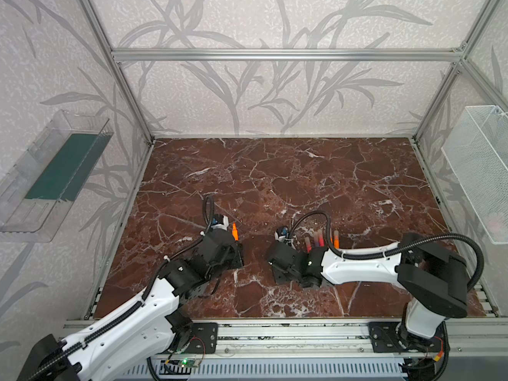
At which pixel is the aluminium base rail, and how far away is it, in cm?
(346, 338), 76.6 cm
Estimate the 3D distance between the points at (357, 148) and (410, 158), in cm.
21.8
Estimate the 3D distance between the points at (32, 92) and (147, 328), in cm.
60.9
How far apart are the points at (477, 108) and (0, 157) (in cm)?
119.4
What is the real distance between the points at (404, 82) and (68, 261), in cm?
126.5
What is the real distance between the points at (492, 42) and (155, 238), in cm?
124.1
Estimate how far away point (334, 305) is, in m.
0.808
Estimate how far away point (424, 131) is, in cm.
122.3
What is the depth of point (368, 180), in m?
1.095
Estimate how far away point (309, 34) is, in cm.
93.9
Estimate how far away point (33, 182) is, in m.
0.672
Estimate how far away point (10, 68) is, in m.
0.618
